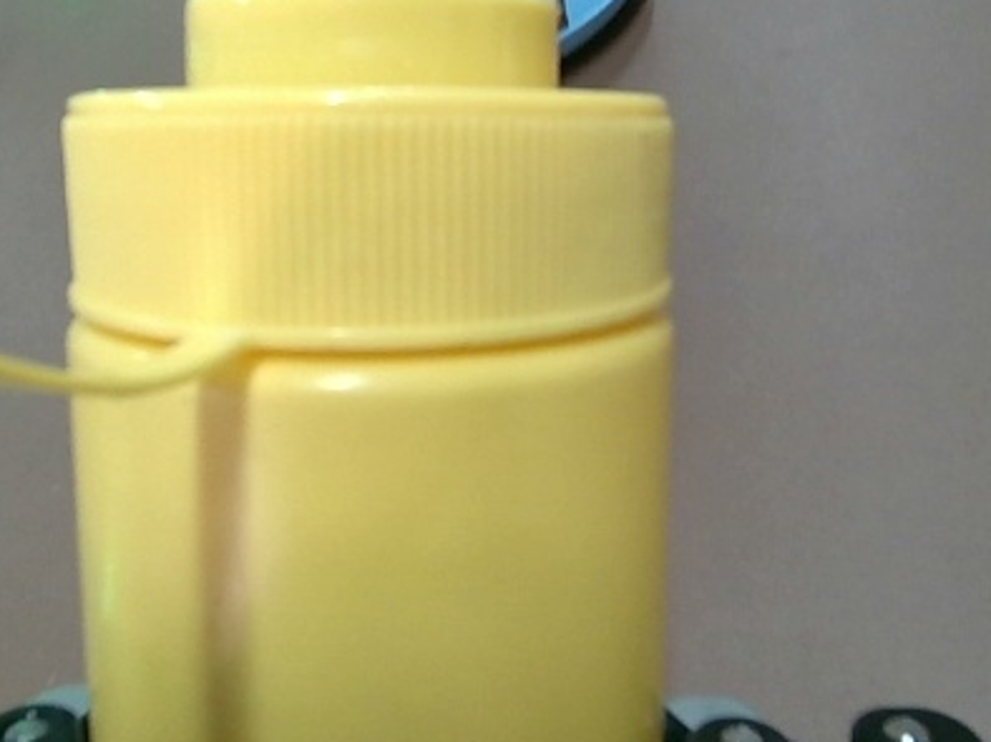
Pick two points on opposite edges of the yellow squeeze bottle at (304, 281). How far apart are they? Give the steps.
True size ≈ 4.8 cm
Opposite edges: (74, 281), (667, 281)
Size in the image = 667 − 74 = 593 px
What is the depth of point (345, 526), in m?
0.07
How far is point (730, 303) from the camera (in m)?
0.35
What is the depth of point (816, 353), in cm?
32.8
